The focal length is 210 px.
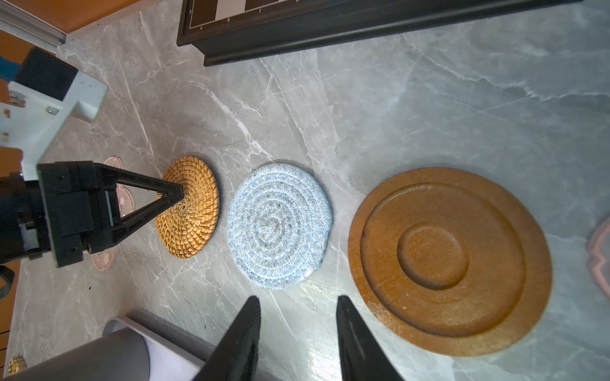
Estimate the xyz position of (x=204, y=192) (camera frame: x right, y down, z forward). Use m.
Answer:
(-0.101, 0.008, 0.231)

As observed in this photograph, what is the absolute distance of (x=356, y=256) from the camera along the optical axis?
157 millimetres

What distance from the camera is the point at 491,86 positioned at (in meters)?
0.142

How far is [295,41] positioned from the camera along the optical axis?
0.662 ft

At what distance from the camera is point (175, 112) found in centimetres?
27.6

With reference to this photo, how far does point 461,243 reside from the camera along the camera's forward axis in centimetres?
13.5

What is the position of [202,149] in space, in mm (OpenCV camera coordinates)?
(-110, -38, 249)

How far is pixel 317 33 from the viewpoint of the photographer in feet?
0.621

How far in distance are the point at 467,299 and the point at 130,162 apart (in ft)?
1.309

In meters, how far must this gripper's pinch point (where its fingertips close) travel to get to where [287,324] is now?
0.112

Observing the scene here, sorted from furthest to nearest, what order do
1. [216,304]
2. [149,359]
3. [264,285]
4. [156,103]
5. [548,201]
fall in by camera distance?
[156,103] > [149,359] > [216,304] > [264,285] > [548,201]

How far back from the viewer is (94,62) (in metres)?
0.385

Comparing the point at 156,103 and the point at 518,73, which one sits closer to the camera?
the point at 518,73

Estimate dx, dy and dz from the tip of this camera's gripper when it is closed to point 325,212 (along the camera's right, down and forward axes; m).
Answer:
(0.024, -0.029, 0.081)

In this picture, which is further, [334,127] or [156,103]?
[156,103]

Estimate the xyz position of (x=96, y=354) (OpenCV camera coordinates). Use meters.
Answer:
(-0.209, 0.165, 0.222)

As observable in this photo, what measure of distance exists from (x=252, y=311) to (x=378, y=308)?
104 millimetres

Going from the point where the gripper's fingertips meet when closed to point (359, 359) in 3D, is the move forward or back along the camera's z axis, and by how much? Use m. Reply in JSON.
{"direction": "back", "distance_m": 0.032}

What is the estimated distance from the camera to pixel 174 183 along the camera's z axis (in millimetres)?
231

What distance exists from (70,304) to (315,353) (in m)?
0.417

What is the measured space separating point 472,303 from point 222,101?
0.271 metres

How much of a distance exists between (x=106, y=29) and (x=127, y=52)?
100 mm

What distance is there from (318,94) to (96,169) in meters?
0.187

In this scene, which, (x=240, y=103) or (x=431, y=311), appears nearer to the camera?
(x=431, y=311)

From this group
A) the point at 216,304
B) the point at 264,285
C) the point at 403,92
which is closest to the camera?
the point at 403,92

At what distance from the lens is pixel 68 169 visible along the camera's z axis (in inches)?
5.69

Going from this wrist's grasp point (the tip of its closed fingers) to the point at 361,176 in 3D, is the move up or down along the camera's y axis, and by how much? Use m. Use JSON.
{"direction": "up", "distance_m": 0.057}
